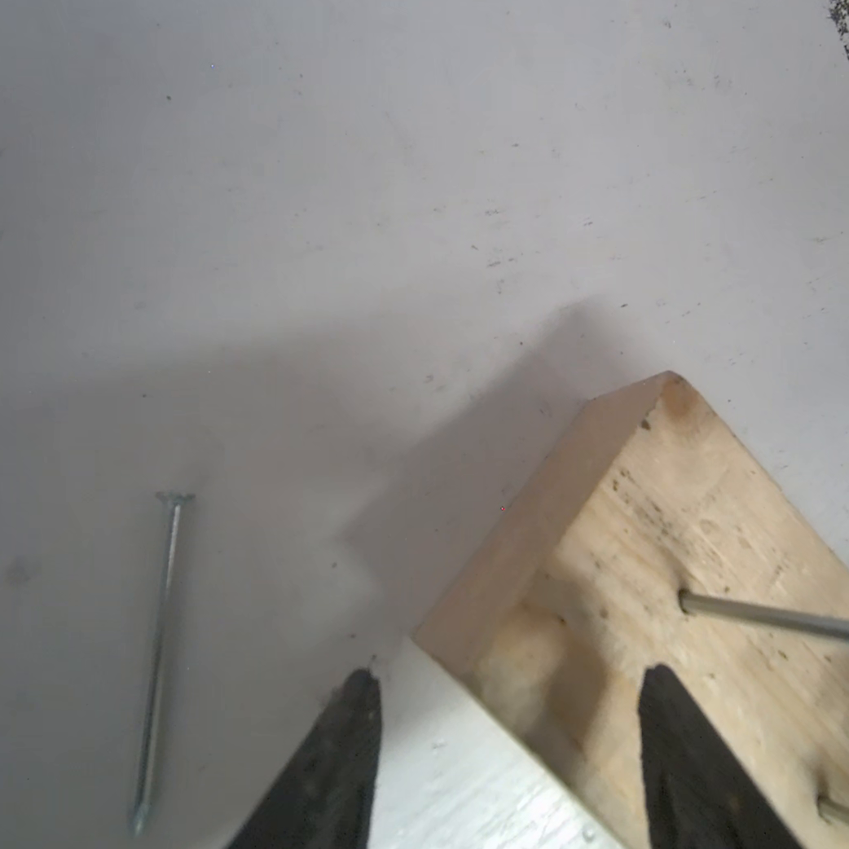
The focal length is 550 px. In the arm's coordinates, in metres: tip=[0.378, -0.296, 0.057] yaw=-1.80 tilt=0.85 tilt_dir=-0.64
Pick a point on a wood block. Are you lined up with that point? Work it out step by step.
Wood block: pixel (650, 511)
Where the gripper would land if lowered vertically: (502, 688)
Gap right in the image: about 0.033 m
Gap up in the image: about 0.029 m
Image right, in the arm's axes = (cos(yaw), sin(yaw)) = (cos(-1.80), sin(-1.80)) = (-0.227, -0.974)
Image up, in the arm's axes = (-sin(yaw), cos(yaw)) = (0.974, -0.227)
Move = gap right * image right + gap up * image up = 0.033 * (-0.227, -0.974) + 0.029 * (0.974, -0.227) = (0.021, -0.039) m
Target = tip + move = (0.378, -0.296) + (0.021, -0.039) = (0.399, -0.335) m
Length of the move = sqrt(0.021^2 + (-0.039)^2) = 0.044 m
Lined up (within 0.02 m)? 0.044 >= 0.02, so no
